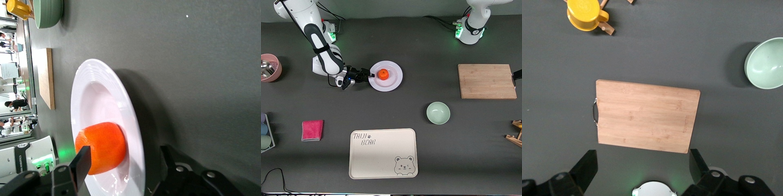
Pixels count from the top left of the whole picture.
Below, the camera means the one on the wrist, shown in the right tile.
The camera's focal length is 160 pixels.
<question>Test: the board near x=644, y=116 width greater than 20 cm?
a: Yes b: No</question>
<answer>a</answer>
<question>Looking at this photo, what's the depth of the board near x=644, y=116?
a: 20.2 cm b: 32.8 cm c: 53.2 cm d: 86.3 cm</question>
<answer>c</answer>
